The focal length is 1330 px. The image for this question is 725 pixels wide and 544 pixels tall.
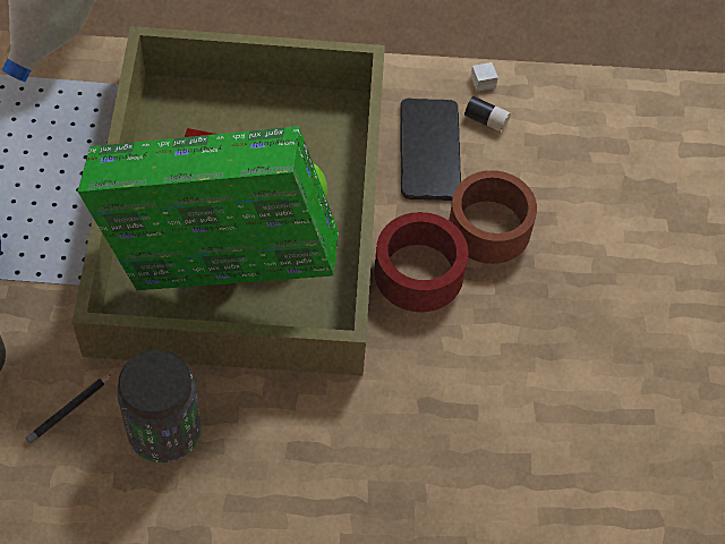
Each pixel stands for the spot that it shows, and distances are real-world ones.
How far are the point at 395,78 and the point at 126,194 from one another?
1.561ft

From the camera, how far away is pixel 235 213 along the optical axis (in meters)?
1.302

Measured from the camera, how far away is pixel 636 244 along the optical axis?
1.536m

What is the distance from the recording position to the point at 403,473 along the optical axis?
137.7 centimetres

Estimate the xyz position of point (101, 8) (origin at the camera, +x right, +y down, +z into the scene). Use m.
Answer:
(-0.417, -0.421, 2.146)

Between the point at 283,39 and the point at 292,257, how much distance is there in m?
0.344

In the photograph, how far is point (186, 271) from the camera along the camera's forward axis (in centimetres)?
138.4

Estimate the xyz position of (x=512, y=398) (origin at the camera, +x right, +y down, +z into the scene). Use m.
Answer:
(0.161, 0.136, 1.426)

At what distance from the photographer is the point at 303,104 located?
1617 mm

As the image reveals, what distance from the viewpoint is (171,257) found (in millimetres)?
1368

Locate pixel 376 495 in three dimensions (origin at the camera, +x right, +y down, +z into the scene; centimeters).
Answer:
(1.4, 22.9, 136.3)

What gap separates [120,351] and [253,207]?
24.3 cm

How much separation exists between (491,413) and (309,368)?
0.199 meters

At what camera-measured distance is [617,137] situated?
1.615 m

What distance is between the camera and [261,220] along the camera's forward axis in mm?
1307

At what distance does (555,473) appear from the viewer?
1.383m

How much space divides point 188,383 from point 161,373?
0.029 m

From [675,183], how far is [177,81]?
0.614 m
